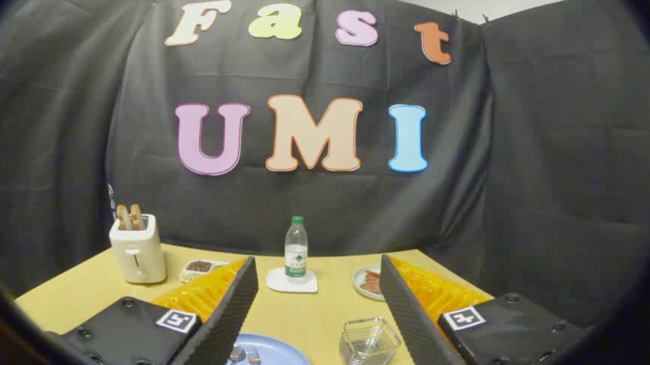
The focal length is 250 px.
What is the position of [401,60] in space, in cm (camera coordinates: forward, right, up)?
(85.0, 31.4, 56.7)

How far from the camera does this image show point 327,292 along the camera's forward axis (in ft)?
1.98

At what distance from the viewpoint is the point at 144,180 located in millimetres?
793

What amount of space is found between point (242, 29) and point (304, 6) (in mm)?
292

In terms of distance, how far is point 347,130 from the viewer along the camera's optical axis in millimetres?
862

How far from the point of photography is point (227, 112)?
2.641 ft

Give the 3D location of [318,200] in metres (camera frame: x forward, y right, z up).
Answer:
(0.882, -0.023, -0.073)

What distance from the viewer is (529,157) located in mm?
693

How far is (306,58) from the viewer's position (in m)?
0.81

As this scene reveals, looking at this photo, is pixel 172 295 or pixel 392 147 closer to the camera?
pixel 172 295

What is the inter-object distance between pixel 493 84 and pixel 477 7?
590 mm

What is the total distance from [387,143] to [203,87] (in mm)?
746

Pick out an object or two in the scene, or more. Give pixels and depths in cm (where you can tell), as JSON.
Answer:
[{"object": "spoon", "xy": [234, 357]}, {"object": "cream toaster", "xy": [137, 249], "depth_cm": 44.1}, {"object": "wire cutlery holder", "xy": [368, 344]}, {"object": "small plate", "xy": [368, 281], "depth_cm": 62.6}, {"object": "water bottle", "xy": [296, 249]}]

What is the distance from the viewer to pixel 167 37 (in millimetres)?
721

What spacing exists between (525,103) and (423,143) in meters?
0.51

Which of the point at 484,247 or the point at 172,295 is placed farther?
the point at 484,247

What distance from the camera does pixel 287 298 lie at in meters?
0.56

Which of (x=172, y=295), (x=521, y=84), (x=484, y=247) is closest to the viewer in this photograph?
(x=172, y=295)
